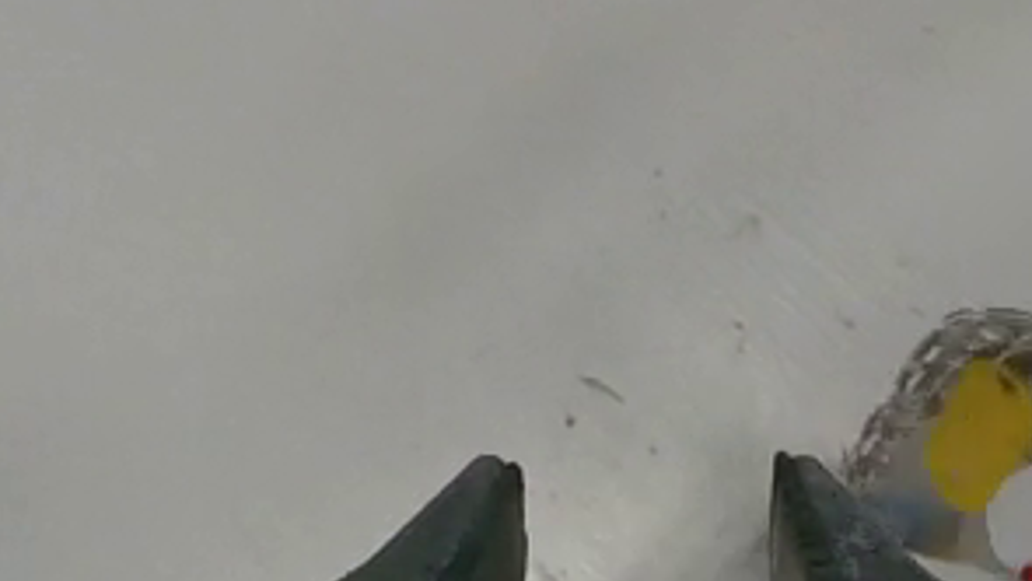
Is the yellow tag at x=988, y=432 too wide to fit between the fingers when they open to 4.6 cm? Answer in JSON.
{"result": false}
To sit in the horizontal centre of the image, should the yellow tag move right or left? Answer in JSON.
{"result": "left"}
